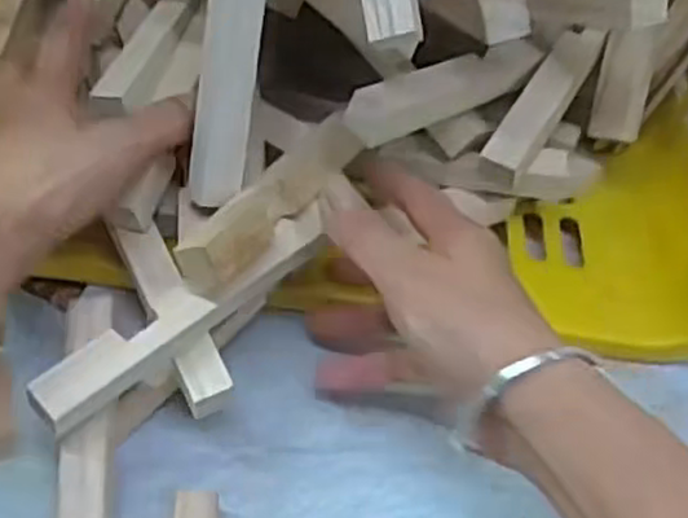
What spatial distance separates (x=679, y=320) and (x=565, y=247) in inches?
2.66

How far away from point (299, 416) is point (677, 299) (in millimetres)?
192

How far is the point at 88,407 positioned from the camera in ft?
1.088

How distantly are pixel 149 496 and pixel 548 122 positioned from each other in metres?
0.256

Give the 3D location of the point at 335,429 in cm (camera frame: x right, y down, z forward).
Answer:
(-0.4, 7.8, 41.1)

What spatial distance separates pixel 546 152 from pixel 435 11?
91mm

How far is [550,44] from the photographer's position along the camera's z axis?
46.9 cm

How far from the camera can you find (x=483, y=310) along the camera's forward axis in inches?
12.60

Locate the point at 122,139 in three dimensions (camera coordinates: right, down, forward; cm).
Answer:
(-8.9, -4.8, 34.8)

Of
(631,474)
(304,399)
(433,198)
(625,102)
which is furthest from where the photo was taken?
(625,102)

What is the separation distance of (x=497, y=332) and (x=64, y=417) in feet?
0.523

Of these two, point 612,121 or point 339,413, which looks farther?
point 612,121

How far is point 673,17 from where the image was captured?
17.78 inches

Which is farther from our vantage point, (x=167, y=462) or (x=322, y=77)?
(x=322, y=77)

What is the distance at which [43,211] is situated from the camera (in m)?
0.317

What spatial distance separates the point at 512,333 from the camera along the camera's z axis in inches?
12.37

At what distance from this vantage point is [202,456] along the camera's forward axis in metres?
0.390

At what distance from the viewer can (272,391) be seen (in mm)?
411

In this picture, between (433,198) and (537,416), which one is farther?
(433,198)

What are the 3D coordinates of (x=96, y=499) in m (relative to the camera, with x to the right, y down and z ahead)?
(-0.096, 0.093, 0.338)

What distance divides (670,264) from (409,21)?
206mm

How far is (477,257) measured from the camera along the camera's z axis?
1.116 feet

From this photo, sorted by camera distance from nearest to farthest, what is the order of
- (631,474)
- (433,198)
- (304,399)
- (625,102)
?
(631,474) < (433,198) < (304,399) < (625,102)
